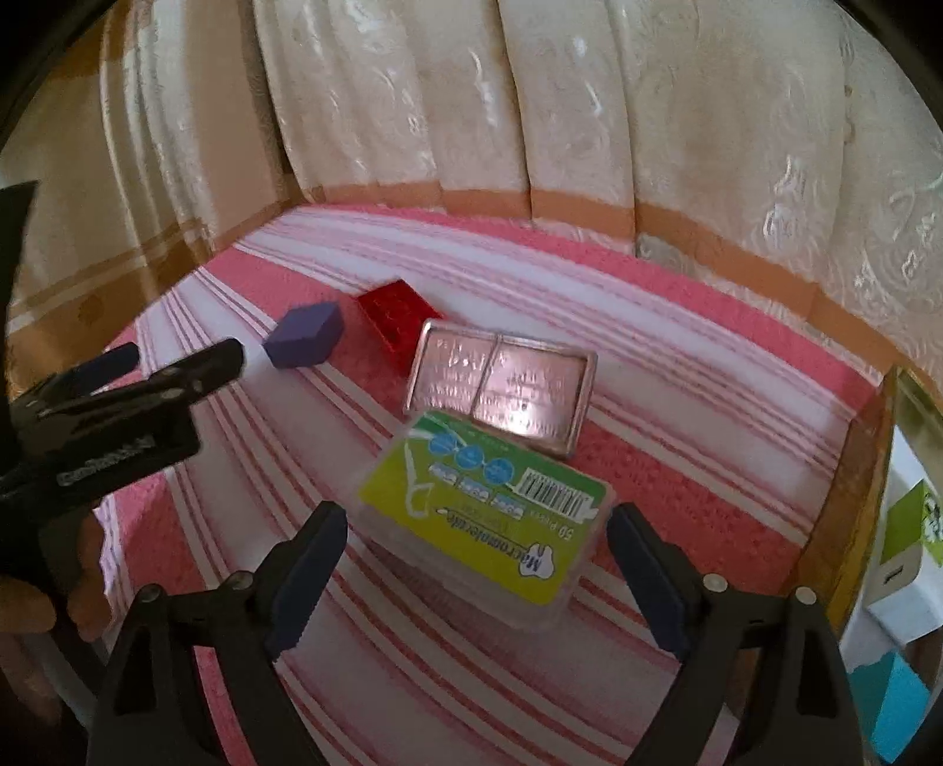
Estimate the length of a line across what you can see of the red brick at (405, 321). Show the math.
Real span ≈ 3.0 cm
Endpoints: (380, 337), (432, 306)
Span in pixels = √((432 - 380)² + (337 - 306)²) = 61 px
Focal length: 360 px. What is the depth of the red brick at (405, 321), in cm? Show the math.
Distance from the camera = focal length × real span / span in pixels = 360 × 3.0 / 61 = 17.7 cm
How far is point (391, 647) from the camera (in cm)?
9.5
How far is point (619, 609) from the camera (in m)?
0.097
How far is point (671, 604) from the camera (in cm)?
6.4
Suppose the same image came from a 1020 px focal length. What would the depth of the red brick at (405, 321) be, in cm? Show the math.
Distance from the camera = focal length × real span / span in pixels = 1020 × 3.0 / 61 = 50.2 cm
